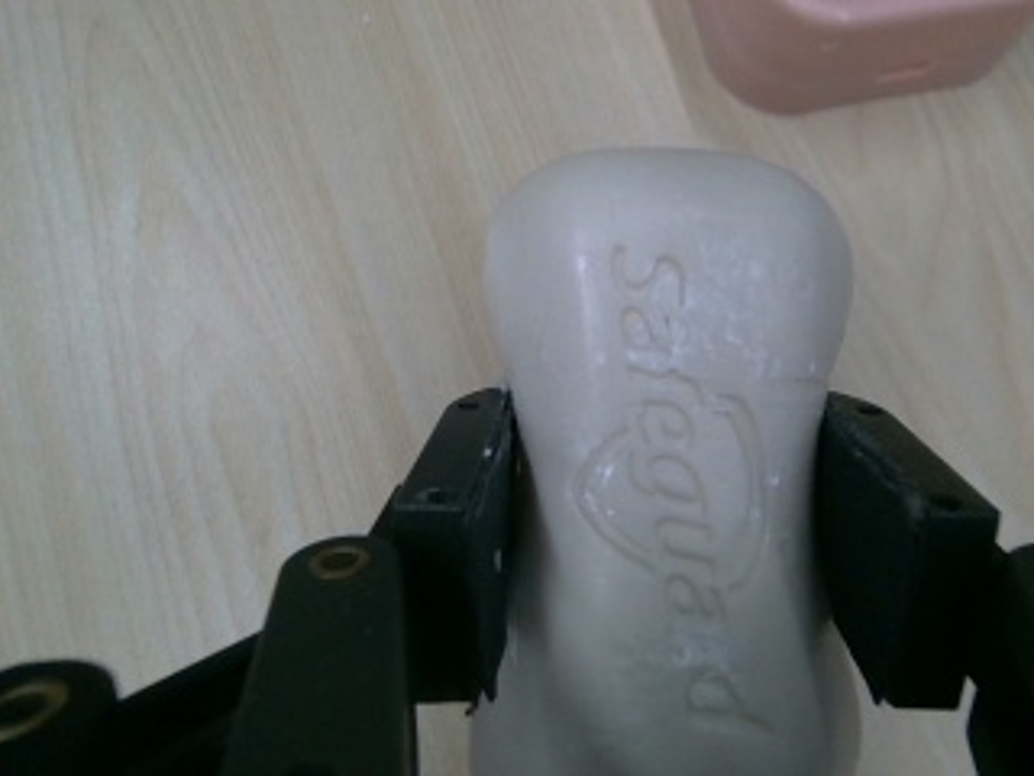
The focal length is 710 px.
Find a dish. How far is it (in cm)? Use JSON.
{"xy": [857, 50], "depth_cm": 16.1}
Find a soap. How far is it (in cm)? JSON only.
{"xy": [667, 438], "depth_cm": 7.1}
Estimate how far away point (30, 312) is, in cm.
15.4
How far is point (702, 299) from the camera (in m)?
0.072
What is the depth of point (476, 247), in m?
0.168
